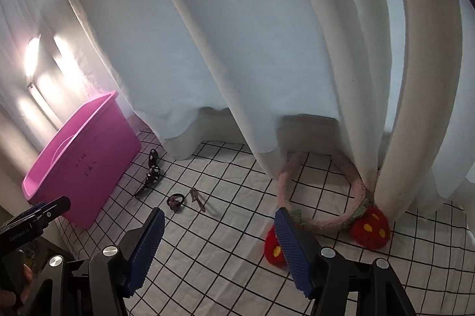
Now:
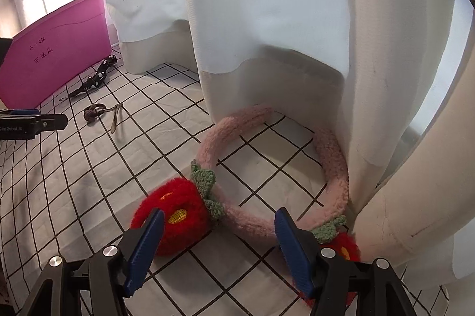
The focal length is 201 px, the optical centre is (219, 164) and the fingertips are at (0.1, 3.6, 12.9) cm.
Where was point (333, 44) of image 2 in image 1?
[326, 103]
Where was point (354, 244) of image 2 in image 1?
[378, 209]
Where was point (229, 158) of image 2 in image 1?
[292, 196]
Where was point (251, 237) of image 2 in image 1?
[327, 231]
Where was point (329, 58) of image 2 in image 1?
[325, 112]
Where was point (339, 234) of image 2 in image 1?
[368, 208]
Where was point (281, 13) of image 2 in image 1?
[288, 92]
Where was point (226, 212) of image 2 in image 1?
[312, 225]
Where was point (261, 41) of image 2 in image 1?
[281, 114]
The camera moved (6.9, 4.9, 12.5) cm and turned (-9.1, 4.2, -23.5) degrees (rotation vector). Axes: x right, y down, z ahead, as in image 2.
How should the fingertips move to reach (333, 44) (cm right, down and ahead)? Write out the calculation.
In image 1: (326, 103)
Lens distortion: too large to triangulate
Depth by eye ≈ 14.1 cm
Right of the camera ≈ 10.7 cm
Down from the camera ≈ -11.2 cm
Offset = (right, down, depth) − fingertips = (10.7, -11.2, 14.1) − (0.1, 3.6, 12.9) = (10.6, -14.8, 1.2) cm
Between the fingers? no
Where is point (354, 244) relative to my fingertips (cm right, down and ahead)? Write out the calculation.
In image 1: (378, 209)
Lens distortion: too large to triangulate
Depth by eye ≈ 12.0 cm
Right of the camera ≈ 10.4 cm
Down from the camera ≈ 6.2 cm
Offset = (right, down, depth) − fingertips = (10.4, 6.2, 12.0) − (0.1, 3.6, 12.9) = (10.3, 2.6, -0.9) cm
Between the fingers? no
